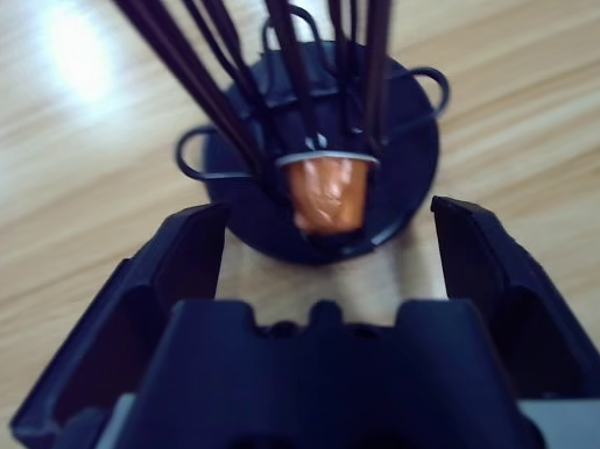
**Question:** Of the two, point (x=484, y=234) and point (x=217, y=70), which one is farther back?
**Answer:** Point (x=217, y=70).

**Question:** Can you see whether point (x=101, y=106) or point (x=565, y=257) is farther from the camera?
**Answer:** Point (x=101, y=106).

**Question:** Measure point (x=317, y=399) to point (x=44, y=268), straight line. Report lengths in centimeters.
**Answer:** Approx. 18.3 cm.

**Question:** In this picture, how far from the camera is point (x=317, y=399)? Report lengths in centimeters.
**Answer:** Approx. 4.8 cm.

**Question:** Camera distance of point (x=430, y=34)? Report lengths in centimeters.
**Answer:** Approx. 17.2 cm.

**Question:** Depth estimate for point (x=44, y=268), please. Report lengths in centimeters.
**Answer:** Approx. 17.9 cm.

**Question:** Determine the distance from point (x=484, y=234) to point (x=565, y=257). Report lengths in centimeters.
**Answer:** Approx. 8.0 cm.

